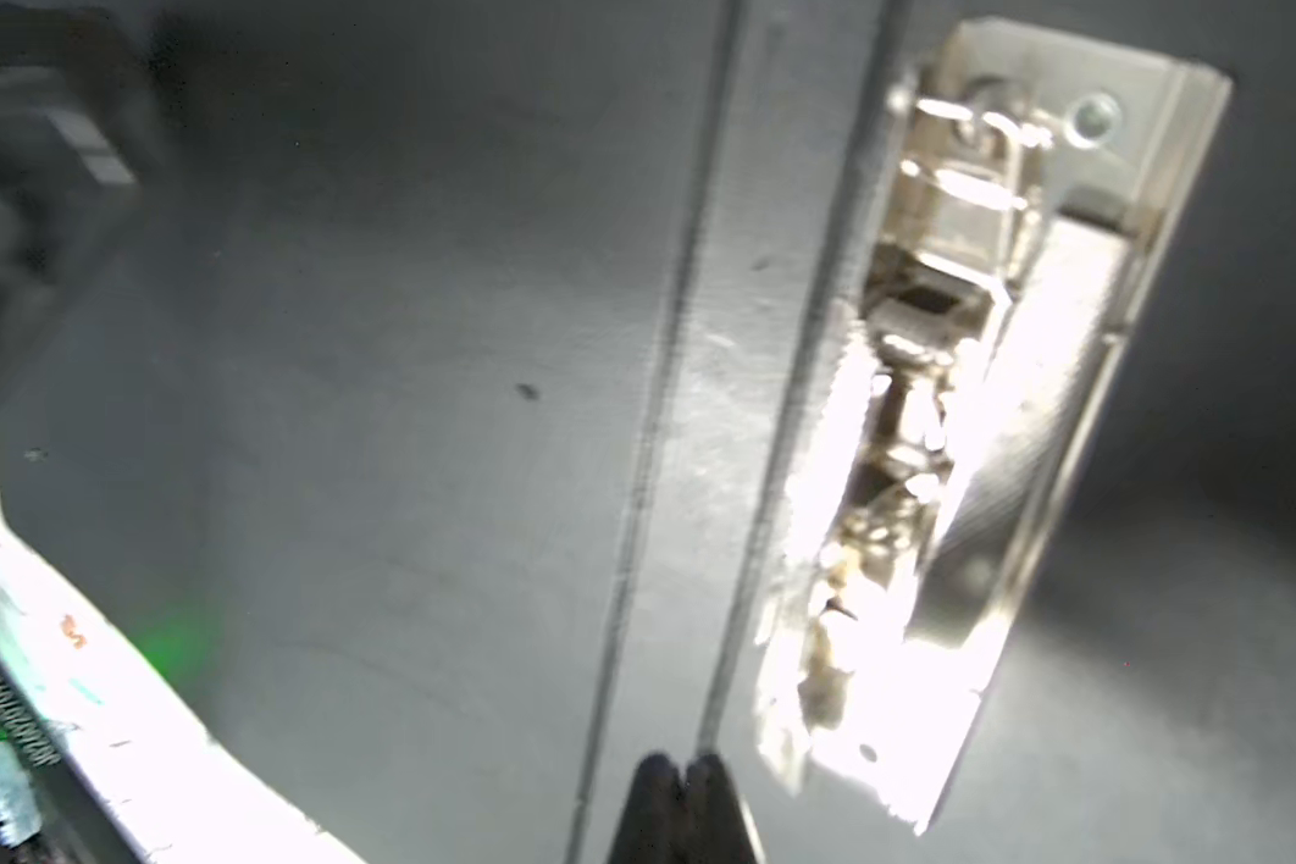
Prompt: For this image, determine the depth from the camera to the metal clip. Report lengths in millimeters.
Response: 91

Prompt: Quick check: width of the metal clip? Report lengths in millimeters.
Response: 34

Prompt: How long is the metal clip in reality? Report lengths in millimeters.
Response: 108

